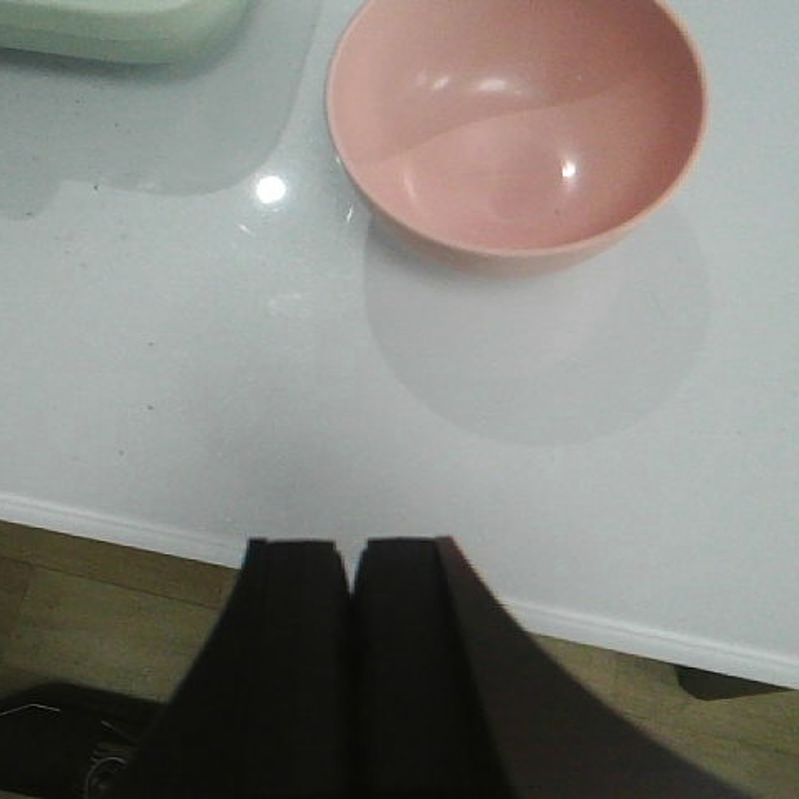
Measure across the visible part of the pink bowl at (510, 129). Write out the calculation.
Real size ≈ 13.0 cm
Edge pixels: (330, 128), (703, 128)
Size in pixels = 703 − 330 = 373 px
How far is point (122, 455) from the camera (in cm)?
31.6
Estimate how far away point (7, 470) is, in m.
0.316
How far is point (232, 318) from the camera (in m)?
0.335
